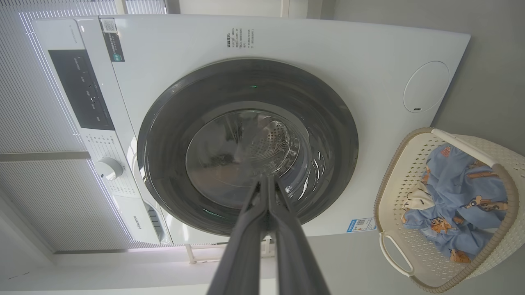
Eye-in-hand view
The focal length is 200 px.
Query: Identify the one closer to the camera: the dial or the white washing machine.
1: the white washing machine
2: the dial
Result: 1
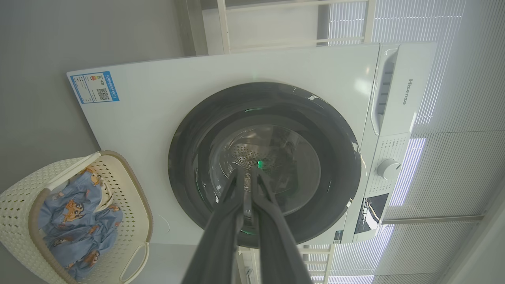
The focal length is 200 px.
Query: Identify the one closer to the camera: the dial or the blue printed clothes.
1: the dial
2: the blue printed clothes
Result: 2
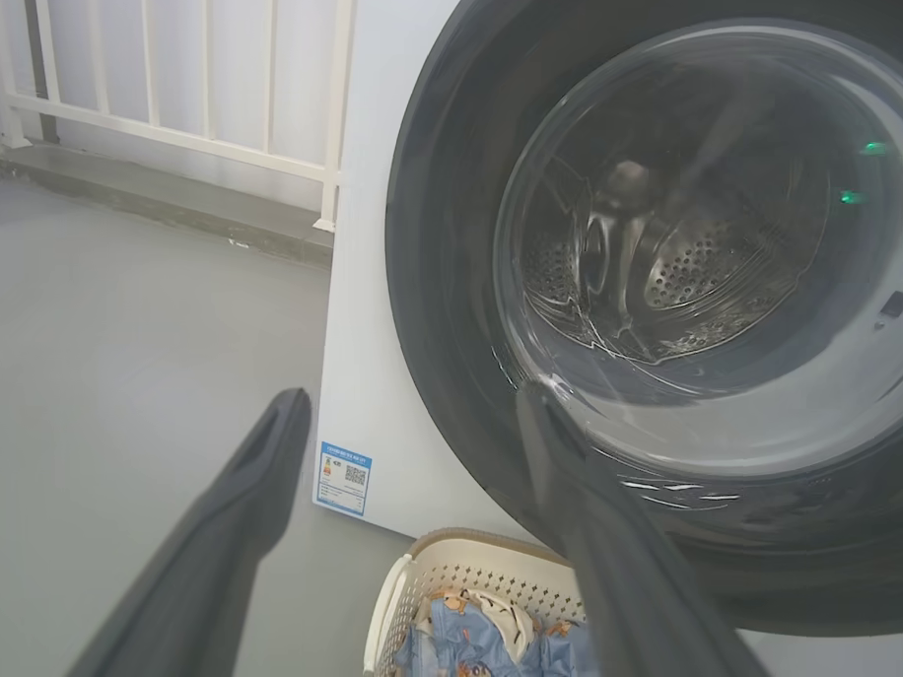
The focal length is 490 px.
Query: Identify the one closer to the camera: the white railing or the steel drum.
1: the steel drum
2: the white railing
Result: 1
